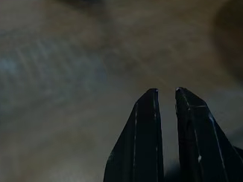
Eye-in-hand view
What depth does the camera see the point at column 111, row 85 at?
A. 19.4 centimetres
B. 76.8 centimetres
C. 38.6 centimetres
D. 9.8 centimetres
A

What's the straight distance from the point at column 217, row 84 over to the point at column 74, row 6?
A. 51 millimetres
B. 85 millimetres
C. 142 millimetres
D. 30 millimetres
C

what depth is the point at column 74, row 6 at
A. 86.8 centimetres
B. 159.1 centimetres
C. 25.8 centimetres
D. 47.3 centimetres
C

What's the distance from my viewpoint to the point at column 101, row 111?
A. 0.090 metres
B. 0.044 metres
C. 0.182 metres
C

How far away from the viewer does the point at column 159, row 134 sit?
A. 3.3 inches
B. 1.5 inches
A

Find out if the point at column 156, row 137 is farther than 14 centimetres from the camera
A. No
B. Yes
A

